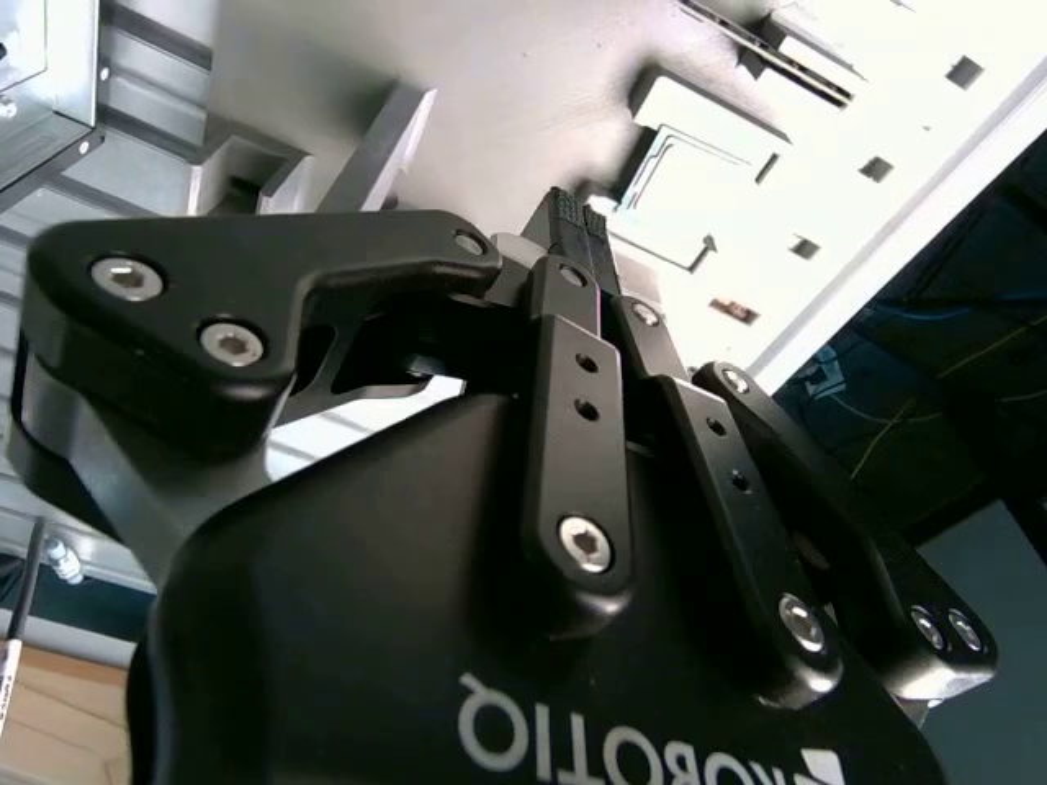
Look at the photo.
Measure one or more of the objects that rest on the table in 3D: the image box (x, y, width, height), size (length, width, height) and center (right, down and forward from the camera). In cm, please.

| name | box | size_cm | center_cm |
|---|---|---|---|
| white rectangular block | [762, 11, 103, 84] | [3.2, 0.7, 2.7] | [9.2, -11.1, 20.9] |

